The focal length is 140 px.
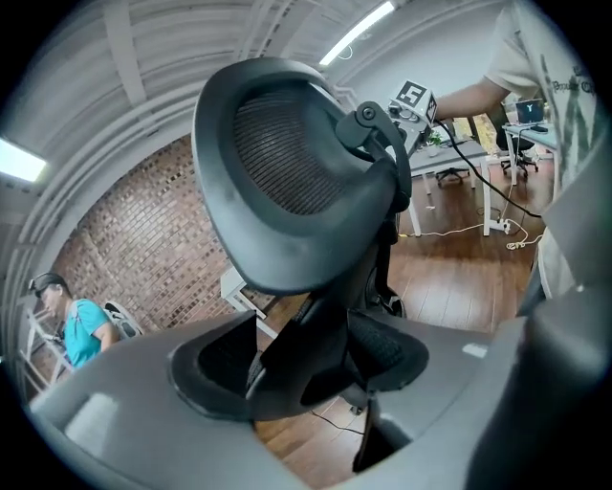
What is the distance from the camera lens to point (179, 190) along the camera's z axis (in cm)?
123.1

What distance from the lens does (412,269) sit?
3.837 ft

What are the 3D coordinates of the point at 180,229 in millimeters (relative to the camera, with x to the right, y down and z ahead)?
(-1373, -144, 1262)

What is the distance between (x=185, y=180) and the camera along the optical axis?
4.141 ft

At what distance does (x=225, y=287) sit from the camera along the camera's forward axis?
1174 millimetres

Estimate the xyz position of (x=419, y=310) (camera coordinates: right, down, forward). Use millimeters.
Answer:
(833, 507, 855)

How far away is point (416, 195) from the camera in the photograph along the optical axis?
212.0cm

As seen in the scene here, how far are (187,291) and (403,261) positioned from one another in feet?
7.69

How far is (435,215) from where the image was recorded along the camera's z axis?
148.6cm

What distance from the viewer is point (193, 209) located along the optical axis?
1.33 meters

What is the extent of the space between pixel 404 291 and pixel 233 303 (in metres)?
1.43

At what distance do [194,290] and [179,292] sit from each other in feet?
0.59

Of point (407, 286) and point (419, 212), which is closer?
point (407, 286)

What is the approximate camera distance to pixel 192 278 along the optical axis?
1342 mm

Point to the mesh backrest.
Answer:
(296,163)

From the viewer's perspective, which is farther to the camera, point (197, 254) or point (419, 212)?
point (419, 212)

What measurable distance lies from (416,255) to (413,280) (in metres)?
0.33
